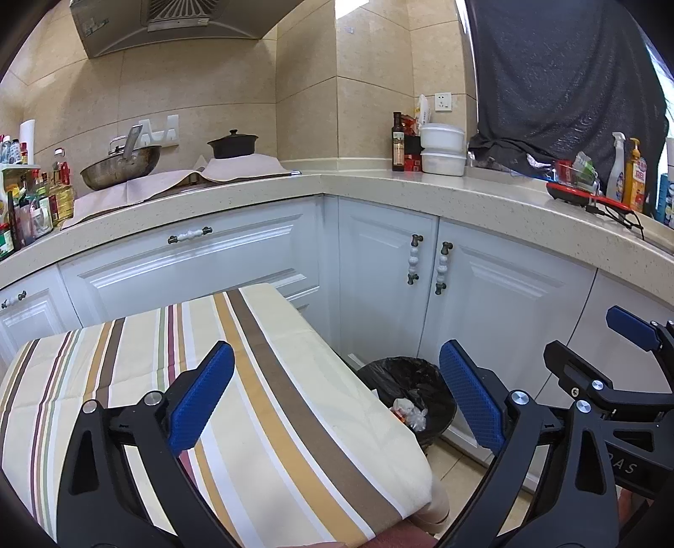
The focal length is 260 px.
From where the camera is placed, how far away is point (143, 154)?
55.9 centimetres

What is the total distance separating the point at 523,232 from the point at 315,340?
0.38m

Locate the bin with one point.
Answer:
(405,393)

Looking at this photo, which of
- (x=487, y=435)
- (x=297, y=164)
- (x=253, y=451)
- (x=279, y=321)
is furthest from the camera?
(x=297, y=164)

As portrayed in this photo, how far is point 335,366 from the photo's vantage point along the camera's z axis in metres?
0.34

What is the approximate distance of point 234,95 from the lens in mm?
940

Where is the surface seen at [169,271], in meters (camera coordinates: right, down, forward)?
(-0.429, -0.001, 0.561)

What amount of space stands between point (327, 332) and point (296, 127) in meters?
0.88

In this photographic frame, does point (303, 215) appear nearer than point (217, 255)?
No

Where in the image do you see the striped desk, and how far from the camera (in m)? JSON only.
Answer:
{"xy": [126, 358], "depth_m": 0.317}

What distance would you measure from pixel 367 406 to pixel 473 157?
3.166 feet

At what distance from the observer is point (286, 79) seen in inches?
37.62

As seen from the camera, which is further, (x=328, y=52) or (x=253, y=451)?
(x=328, y=52)

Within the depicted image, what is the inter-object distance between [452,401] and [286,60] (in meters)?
1.46

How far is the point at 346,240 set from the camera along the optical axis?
77.2 centimetres

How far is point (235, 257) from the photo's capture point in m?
0.67

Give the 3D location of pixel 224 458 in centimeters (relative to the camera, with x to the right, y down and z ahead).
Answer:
(-12.1, 19.7, 20.4)

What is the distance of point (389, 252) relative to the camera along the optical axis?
25.44 inches

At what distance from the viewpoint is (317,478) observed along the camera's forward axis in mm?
193
